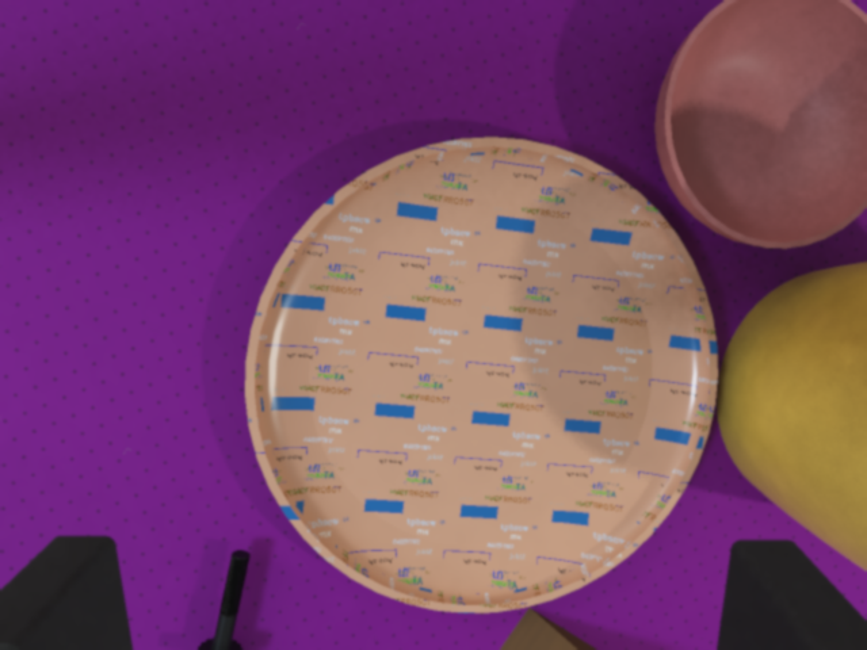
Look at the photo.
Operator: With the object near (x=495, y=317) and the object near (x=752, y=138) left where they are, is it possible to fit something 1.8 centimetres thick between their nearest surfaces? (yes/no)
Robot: no
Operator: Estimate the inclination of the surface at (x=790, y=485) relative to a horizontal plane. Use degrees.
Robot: around 86 degrees
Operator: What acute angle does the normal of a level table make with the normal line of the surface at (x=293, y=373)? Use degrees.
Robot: around 17 degrees
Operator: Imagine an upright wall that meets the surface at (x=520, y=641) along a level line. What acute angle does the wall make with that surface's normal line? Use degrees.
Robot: around 33 degrees
